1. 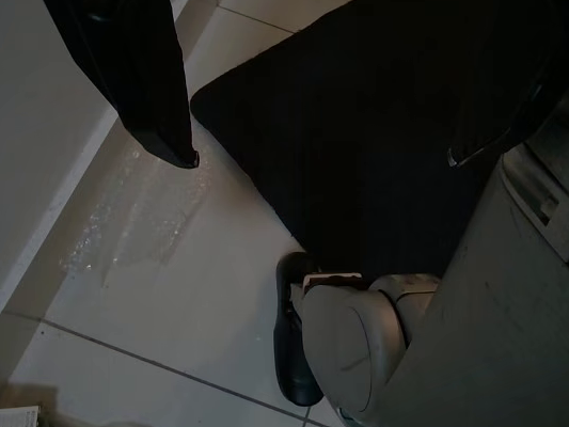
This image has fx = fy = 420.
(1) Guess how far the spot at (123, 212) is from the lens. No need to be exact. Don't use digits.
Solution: sixty centimetres
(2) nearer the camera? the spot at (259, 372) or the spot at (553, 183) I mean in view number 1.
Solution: the spot at (553, 183)
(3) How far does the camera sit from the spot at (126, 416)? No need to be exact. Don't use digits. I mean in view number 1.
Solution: fifty-three centimetres
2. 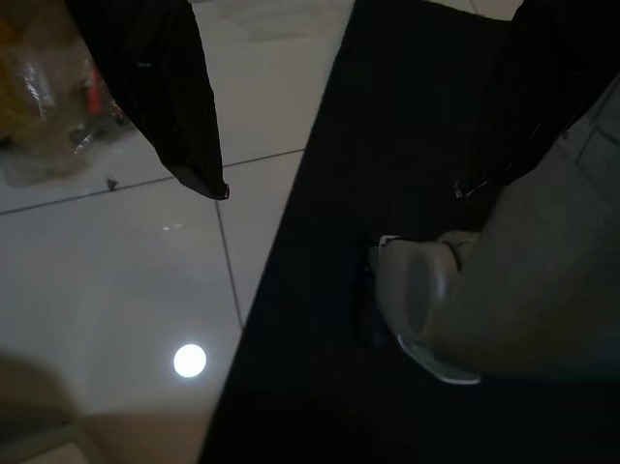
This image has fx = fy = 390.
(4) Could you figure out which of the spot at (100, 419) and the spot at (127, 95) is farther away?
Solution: the spot at (100, 419)
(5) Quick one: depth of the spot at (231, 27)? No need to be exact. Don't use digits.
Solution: seventy-eight centimetres
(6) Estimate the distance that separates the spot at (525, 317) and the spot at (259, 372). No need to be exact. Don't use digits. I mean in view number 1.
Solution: forty-nine centimetres
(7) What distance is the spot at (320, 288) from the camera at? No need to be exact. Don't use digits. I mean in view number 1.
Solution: thirty-three centimetres
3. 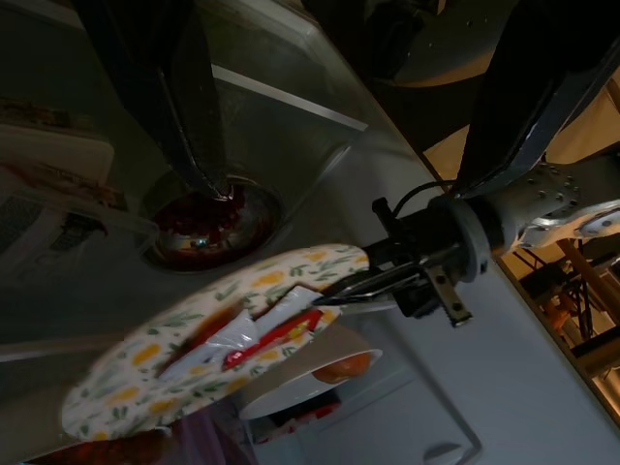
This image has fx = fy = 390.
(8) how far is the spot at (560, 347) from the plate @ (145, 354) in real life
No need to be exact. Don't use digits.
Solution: thirty-seven centimetres
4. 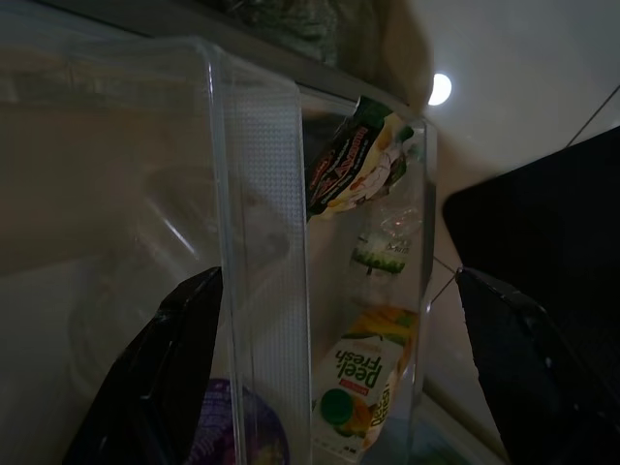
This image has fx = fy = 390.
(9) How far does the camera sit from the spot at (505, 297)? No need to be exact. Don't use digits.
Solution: nine centimetres
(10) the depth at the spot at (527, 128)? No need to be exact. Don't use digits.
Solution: seventy-two centimetres
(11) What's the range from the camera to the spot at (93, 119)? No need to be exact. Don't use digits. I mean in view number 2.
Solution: sixty-three centimetres
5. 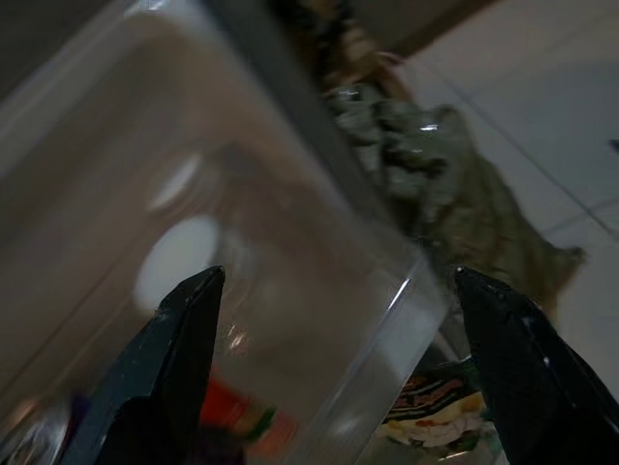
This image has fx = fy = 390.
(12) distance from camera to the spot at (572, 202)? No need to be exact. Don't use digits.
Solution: ninety centimetres
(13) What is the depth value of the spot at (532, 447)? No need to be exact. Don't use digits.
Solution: seven centimetres
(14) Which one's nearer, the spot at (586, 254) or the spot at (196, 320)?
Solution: the spot at (196, 320)
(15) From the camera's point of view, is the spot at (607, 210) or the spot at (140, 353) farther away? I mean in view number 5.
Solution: the spot at (607, 210)
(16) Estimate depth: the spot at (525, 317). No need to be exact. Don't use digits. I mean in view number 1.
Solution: twelve centimetres
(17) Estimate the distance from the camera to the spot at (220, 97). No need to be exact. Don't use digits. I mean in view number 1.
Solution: sixty-seven centimetres
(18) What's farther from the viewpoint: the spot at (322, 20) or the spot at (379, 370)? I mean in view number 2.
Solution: the spot at (322, 20)
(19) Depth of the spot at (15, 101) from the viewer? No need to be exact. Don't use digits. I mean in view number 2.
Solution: fifty-six centimetres
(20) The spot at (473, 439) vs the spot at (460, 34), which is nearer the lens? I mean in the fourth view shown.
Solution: the spot at (460, 34)
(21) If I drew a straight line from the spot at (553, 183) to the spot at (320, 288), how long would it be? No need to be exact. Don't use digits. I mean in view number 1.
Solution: twenty-four centimetres
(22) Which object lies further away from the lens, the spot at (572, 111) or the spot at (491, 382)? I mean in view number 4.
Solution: the spot at (572, 111)
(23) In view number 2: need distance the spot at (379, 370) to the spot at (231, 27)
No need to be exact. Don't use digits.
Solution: seventy-two centimetres
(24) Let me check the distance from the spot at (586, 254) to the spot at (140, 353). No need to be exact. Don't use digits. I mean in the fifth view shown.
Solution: one hundred one centimetres
